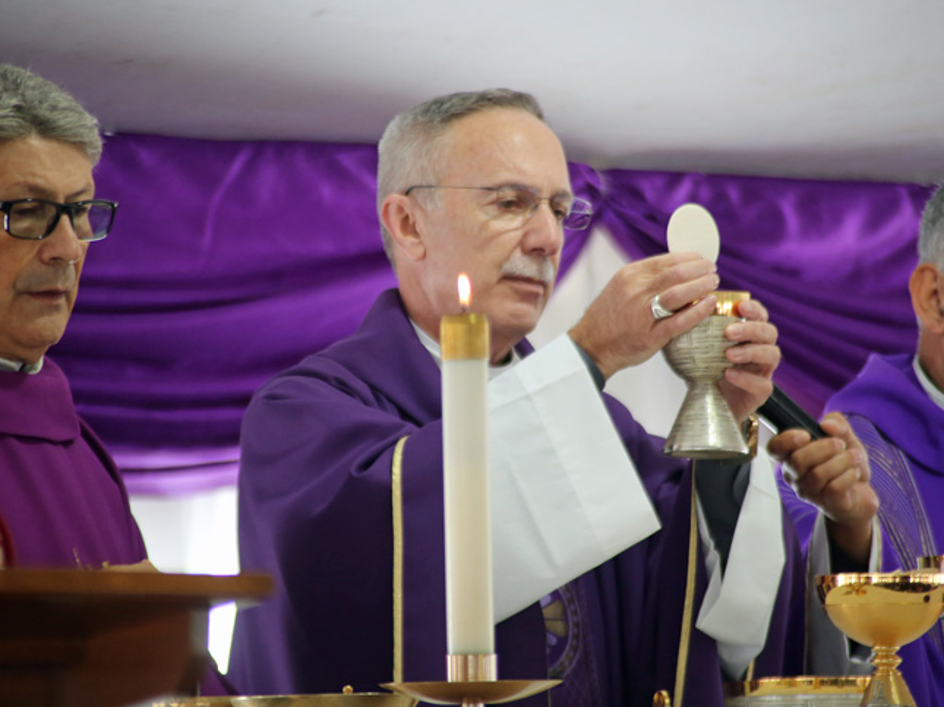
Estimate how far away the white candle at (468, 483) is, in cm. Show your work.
Edge pixels: (463, 313), (470, 653)
Real size parallel to the image plane ≈ 28.5 cm
Size in the image = √((470 - 463)² + (653 - 313)²) = 340 px
Focal length ≈ 3680 px
Distance = focal length × real size / size in the image = 3680 × 28.5 / 340 = 308.5 cm
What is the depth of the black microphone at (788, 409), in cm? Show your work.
Edge pixels: (772, 389), (826, 437)
Real size parallel to the image plane ≈ 7.7 cm
Size in the image = √((826 - 772)² + (437 - 389)²) = 72 px
Distance = focal length × real size / size in the image = 3680 × 7.7 / 72 = 393.6 cm
